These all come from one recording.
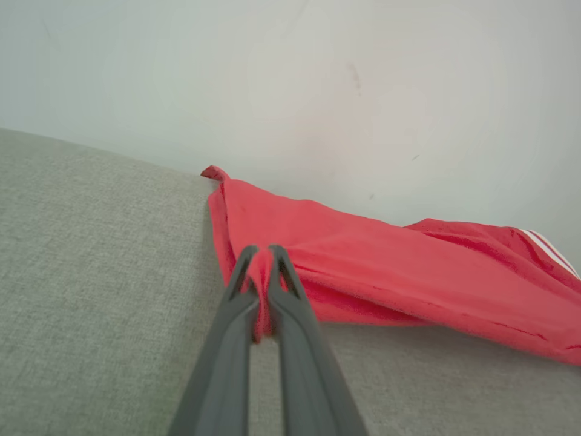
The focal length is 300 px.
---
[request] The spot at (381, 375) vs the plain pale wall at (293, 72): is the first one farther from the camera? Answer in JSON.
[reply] {"result": false}
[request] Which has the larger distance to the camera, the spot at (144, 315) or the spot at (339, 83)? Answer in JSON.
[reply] {"result": "spot at (339, 83)"}
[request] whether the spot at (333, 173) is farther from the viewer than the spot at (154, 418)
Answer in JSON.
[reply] {"result": true}
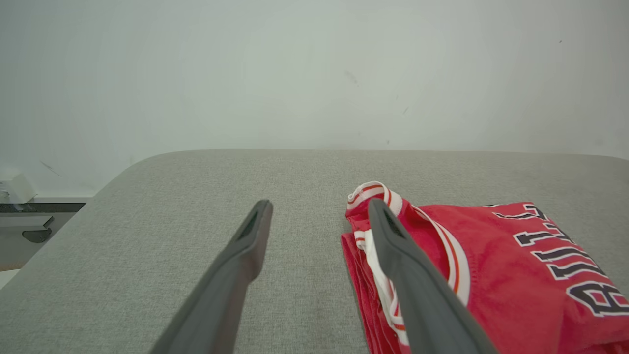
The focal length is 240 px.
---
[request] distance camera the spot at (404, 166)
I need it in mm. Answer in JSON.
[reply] {"result_mm": 378}
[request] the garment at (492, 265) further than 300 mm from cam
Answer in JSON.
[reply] {"result": false}
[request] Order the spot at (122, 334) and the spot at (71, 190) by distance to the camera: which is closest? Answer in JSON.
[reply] {"result": "spot at (122, 334)"}
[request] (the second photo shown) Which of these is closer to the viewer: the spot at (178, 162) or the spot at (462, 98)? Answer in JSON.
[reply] {"result": "spot at (178, 162)"}
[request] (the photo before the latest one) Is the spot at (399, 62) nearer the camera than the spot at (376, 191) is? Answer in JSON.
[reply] {"result": true}
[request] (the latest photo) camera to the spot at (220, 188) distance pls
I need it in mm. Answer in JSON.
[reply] {"result_mm": 318}
